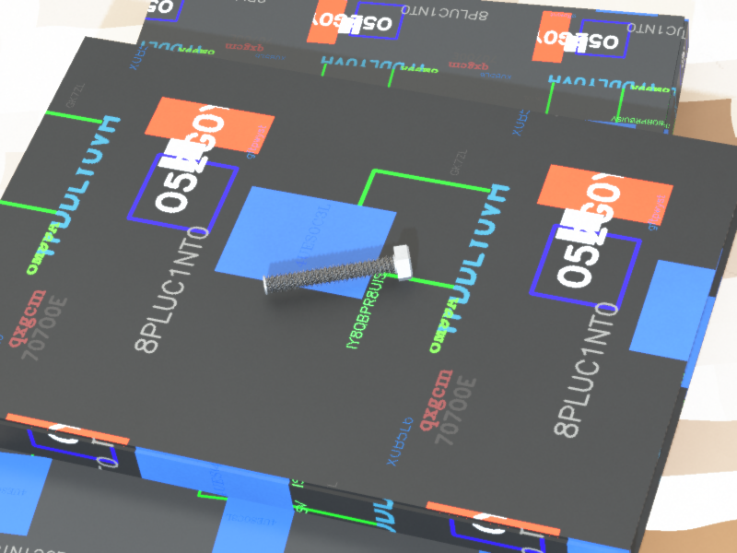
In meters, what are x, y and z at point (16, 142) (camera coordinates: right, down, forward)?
(-0.095, -0.036, 0.736)

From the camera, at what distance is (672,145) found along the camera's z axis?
0.682 meters

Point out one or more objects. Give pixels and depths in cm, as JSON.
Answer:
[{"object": "bolt", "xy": [344, 272], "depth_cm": 66.0}]

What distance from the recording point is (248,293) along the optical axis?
66.5 cm

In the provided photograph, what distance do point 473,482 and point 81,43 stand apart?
0.179 m

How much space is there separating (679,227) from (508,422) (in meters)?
0.070

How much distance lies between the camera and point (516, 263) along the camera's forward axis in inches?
26.10

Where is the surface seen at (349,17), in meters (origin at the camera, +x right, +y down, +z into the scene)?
(-0.005, -0.070, 0.738)

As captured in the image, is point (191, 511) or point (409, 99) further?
point (409, 99)

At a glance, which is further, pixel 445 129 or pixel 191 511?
pixel 445 129

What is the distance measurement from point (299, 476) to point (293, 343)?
0.039 m

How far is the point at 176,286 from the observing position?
0.669 metres

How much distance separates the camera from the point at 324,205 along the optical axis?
2.233 ft

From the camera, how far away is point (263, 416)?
25.24 inches

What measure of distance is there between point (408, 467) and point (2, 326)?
110mm

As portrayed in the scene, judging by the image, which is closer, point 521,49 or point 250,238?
point 250,238

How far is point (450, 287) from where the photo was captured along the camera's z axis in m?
0.660

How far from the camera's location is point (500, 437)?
2.069ft
